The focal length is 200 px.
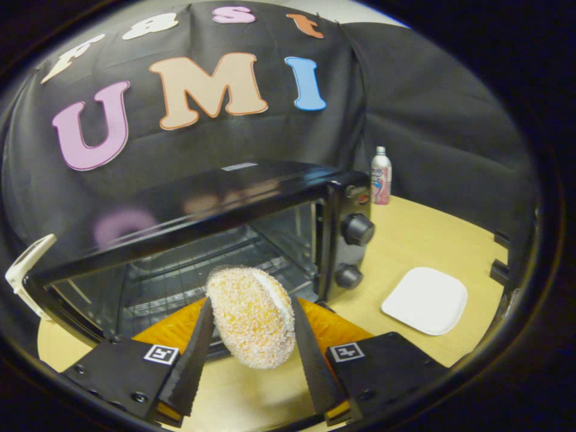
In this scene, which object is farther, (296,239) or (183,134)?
(183,134)

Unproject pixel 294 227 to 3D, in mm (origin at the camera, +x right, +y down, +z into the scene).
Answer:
(8, 15, 228)

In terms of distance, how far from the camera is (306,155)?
732 millimetres

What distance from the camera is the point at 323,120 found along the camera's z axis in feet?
2.331

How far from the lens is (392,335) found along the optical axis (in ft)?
0.223

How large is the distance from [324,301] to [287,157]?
592 mm

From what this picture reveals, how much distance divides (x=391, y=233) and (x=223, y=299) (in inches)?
16.71

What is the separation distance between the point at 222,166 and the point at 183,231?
53.5 centimetres

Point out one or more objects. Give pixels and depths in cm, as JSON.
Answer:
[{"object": "wooden table", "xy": [419, 240], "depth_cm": 37.7}, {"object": "black toaster oven", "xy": [233, 210], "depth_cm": 11.4}, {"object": "round sugared pastry", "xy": [251, 315], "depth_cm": 10.8}]

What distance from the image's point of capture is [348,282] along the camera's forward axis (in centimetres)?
21.9

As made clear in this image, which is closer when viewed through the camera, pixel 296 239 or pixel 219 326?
pixel 219 326

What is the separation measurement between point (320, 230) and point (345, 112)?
0.830 metres

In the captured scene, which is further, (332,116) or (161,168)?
(332,116)

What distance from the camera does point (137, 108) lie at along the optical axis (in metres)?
0.354

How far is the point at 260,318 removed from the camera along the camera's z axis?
0.349 feet

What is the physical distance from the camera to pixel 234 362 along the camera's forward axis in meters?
0.167

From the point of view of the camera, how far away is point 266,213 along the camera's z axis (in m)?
0.127

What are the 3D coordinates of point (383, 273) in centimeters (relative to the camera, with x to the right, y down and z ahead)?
(17.4, 11.3, 30.9)
